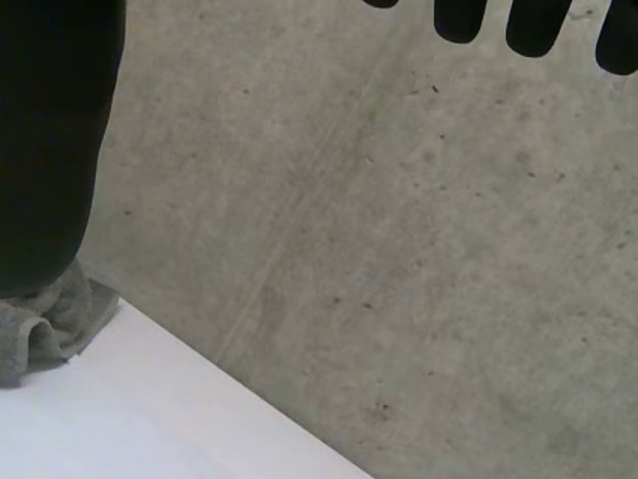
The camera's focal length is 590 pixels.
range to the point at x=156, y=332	75.6 cm
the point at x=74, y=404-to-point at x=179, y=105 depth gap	26.1 cm
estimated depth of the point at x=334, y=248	71.1 cm
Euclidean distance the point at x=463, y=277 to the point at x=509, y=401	14.6 cm
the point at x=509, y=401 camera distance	64.1 cm
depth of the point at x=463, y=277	66.0 cm
